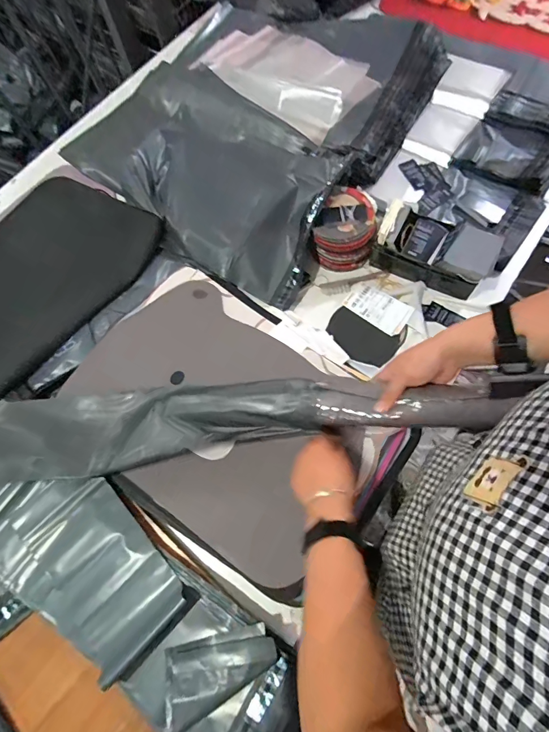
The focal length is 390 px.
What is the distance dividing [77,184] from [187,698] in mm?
1119

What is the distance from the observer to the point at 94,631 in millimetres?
595

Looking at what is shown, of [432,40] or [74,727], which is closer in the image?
[74,727]

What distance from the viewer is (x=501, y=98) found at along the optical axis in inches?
37.61

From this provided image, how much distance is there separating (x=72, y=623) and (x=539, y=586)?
25.85 inches

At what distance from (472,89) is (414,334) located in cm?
70.3

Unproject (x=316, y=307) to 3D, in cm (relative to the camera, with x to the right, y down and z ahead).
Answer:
(9.1, -12.6, 84.0)

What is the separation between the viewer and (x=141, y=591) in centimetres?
62.2

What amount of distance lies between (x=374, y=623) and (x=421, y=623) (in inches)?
6.21

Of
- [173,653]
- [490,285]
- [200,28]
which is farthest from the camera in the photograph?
[200,28]

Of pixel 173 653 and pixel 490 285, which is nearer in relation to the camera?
pixel 173 653

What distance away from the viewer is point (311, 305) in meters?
0.845

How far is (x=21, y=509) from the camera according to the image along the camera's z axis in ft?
2.218

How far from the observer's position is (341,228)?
0.802 metres

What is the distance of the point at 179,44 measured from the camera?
129.7 cm

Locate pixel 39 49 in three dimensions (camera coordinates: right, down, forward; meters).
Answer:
(-1.101, -1.482, 1.832)

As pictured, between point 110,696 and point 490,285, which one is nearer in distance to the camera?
point 110,696

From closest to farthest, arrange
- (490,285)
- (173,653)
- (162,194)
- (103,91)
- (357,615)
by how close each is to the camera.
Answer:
(357,615) < (173,653) < (490,285) < (162,194) < (103,91)

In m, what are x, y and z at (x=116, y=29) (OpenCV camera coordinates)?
(-0.620, -1.320, 1.532)

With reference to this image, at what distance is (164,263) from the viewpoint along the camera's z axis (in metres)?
0.921

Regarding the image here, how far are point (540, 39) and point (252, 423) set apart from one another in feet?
4.428

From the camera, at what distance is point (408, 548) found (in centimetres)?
46.8

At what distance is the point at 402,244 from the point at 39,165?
984 millimetres
